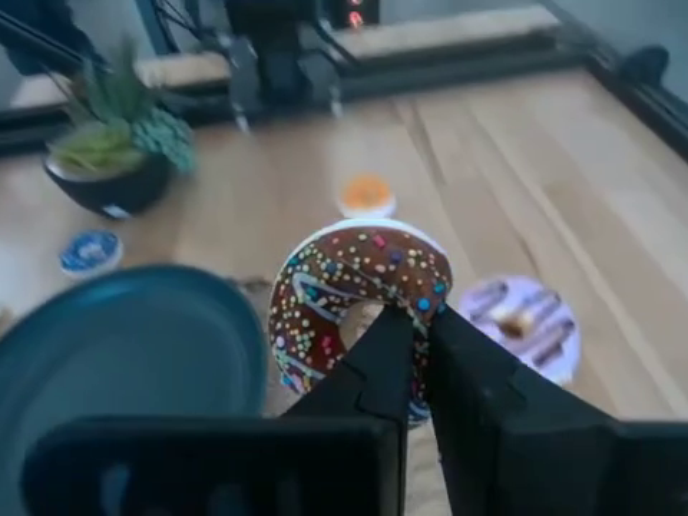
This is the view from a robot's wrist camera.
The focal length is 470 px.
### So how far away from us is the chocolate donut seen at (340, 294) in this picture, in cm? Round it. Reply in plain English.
In camera coordinates, the chocolate donut seen at (340, 294) has a depth of 10 centimeters.

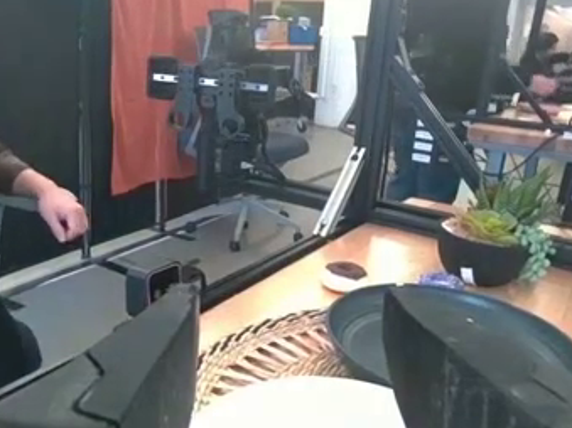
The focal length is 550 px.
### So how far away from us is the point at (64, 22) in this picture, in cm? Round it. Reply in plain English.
In camera coordinates, the point at (64, 22) has a depth of 227 centimeters.

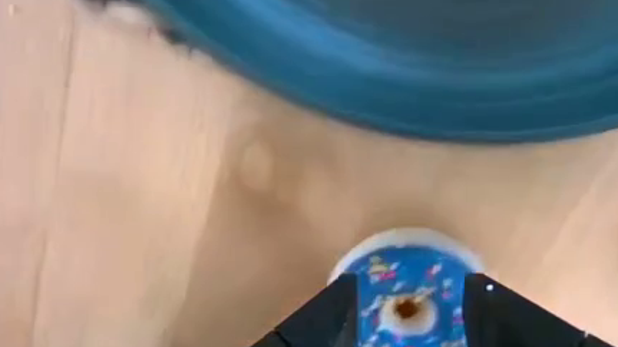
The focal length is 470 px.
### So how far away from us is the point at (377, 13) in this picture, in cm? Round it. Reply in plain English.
In camera coordinates, the point at (377, 13) has a depth of 11 centimeters.

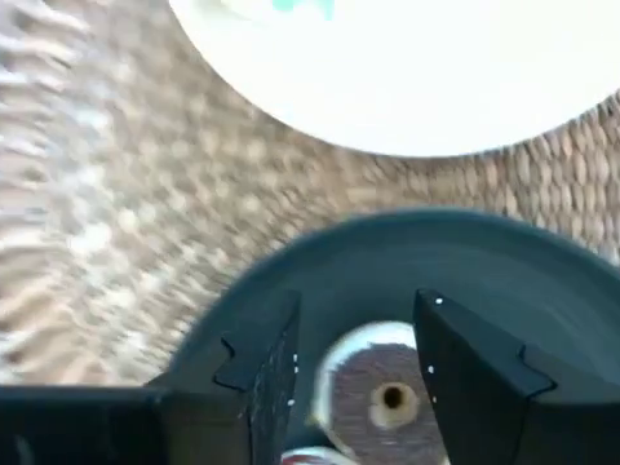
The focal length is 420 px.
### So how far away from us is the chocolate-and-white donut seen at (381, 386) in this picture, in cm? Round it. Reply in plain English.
In camera coordinates, the chocolate-and-white donut seen at (381, 386) has a depth of 14 centimeters.

